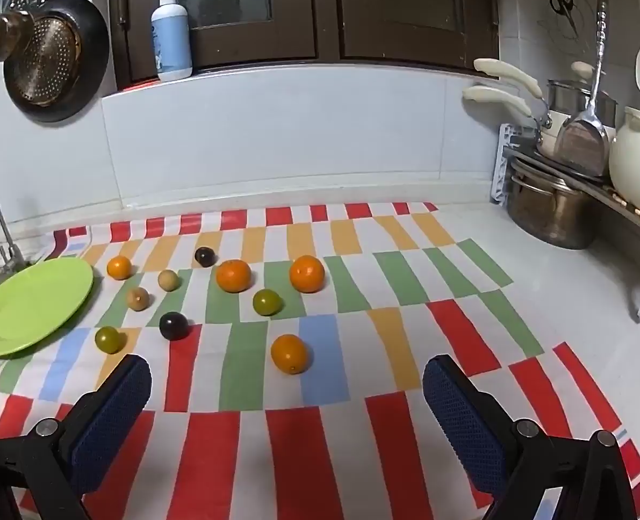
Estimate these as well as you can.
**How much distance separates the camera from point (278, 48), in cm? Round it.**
49 centimeters.

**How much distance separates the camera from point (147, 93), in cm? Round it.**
42 centimeters.

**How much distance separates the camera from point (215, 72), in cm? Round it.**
47 centimeters.

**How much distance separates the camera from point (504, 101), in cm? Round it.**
47 centimeters.

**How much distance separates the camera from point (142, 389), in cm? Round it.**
9 centimeters.

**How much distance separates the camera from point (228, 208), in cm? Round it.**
54 centimeters.

